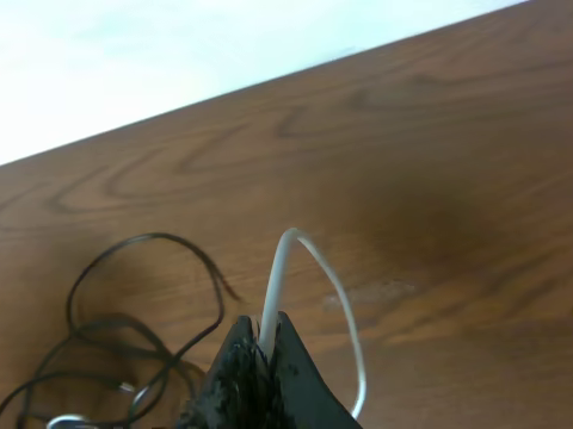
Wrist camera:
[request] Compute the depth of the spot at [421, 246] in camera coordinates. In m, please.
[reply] It's 0.367 m away.
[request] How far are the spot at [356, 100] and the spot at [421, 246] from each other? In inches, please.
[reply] Roughly 7.7 in in a straight line.
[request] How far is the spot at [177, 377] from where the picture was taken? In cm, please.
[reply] Its depth is about 36.0 cm.
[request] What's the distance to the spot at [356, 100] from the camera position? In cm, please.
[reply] About 46.4 cm.
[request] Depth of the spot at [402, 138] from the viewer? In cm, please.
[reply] Maybe 42.5 cm.
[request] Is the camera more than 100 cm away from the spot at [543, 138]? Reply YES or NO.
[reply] NO
